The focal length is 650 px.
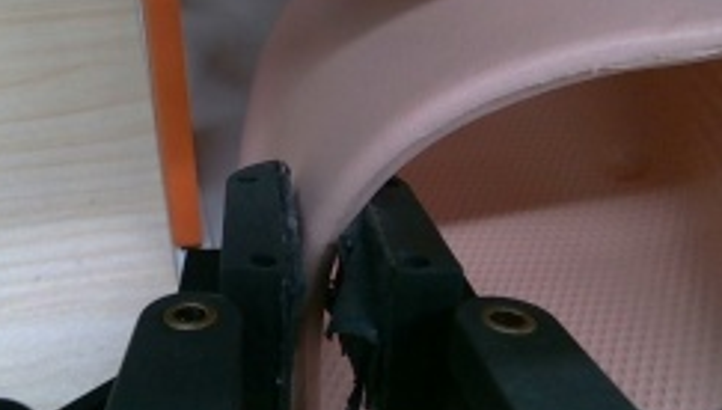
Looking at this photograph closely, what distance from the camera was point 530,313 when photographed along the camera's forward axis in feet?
0.257

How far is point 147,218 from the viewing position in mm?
174

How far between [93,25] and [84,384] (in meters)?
0.135

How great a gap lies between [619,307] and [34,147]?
0.554 ft

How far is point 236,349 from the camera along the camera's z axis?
0.222 ft

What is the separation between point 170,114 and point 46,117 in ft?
0.232

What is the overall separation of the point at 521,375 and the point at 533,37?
53 mm

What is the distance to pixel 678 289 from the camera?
0.593 feet

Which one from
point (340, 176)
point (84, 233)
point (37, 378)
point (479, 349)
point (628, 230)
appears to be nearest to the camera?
point (479, 349)

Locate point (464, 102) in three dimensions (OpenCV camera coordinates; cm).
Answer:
(1.4, -1.5, 9.4)

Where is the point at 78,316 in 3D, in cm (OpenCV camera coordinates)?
(-7.0, 2.8, 15.3)

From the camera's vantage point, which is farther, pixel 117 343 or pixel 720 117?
pixel 720 117

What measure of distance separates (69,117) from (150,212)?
4.7cm

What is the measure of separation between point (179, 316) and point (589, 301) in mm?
132

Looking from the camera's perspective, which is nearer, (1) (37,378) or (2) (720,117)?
(1) (37,378)

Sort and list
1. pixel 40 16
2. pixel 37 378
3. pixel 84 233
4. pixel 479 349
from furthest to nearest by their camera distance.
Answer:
pixel 40 16 → pixel 84 233 → pixel 37 378 → pixel 479 349

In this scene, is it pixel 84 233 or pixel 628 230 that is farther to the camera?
pixel 628 230

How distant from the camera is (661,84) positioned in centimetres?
18.5

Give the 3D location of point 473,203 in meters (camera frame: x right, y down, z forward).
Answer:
(0.032, -0.001, 0.195)

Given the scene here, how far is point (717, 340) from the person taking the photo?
0.567 ft

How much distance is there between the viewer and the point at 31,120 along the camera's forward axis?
188 millimetres

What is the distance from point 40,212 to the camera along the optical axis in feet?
0.553

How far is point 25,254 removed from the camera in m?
0.160
